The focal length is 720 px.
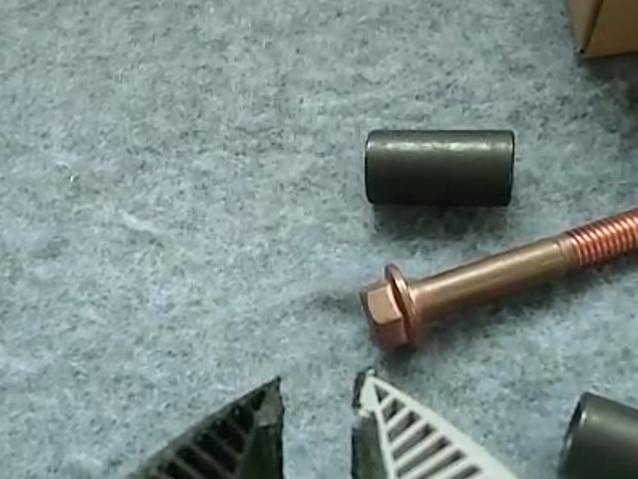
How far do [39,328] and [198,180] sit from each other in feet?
0.185

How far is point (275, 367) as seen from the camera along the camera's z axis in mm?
171

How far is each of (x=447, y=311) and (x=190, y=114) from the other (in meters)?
0.094

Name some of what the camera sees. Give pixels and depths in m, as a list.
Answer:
- long bolt (524,270): 0.162 m
- loose sleeve (439,166): 0.170 m

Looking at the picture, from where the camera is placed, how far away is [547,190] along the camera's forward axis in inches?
7.02

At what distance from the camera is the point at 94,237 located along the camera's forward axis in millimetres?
195

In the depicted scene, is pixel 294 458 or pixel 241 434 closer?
pixel 241 434

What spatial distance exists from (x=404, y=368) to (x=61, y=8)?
6.14 inches

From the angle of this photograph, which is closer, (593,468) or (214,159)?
(593,468)

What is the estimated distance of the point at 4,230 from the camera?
201 millimetres

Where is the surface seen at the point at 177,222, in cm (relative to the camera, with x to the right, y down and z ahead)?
(-3.7, -0.4, 19.3)

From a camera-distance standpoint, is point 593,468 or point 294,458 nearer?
point 593,468

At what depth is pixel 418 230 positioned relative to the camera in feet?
0.589

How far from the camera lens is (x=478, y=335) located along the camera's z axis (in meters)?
0.166

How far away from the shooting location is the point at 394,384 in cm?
16.5

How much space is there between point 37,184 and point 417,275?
0.109 meters

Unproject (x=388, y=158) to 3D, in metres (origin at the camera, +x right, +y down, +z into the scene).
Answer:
(0.016, -0.019, 0.172)

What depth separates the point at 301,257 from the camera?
0.182m
